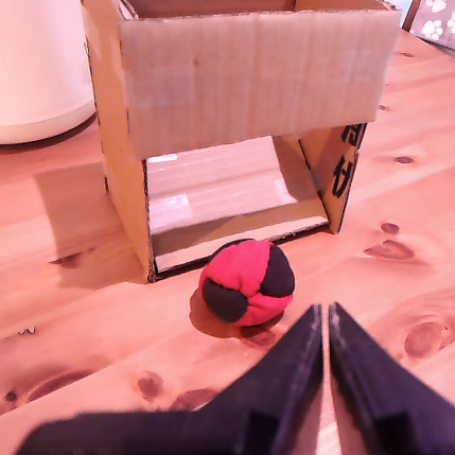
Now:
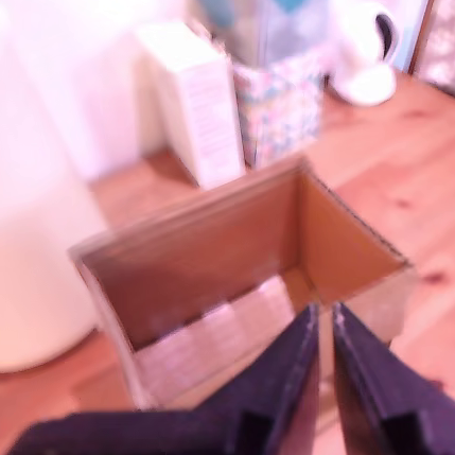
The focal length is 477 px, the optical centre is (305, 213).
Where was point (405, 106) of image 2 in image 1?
[397, 48]
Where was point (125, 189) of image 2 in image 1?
hidden
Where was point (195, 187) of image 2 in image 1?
hidden
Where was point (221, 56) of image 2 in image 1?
out of view
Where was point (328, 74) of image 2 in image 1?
hidden
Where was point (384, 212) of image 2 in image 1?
hidden
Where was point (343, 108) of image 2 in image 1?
hidden
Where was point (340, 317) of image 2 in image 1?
on the gripper
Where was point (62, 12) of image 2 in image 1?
out of view
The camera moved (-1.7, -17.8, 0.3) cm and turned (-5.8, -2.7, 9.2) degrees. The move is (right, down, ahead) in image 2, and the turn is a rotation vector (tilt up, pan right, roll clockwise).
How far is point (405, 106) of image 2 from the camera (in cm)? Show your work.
Match in image 1: (397, 48)
Lens distortion: small
Corrected for the turn = (397, 48) rotated by (5.8, 2.7, -9.2) degrees = (392, -25)
Disparity in y = -25 − 106 = -131 px
Pixels from centre = -25 − 213 = -238 px
Depth = (focal length × move down − pixels from centre × move ahead) ÷ disparity = (477 × (-17.8) − (-238) × 0.3) ÷ (-131) = (-8490.6 − (-71.4)) ÷ (-131) = -8419.2 ÷ (-131) = 64.3 cm
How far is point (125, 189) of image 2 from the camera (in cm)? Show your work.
Match in image 1: hidden, so can't triangulate
Depth by eye ≈ 54.1 cm
